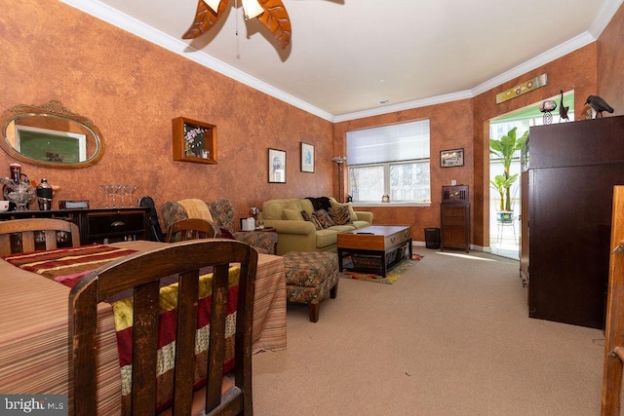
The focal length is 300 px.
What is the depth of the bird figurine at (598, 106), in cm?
246.5
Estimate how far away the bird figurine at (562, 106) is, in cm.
275.9
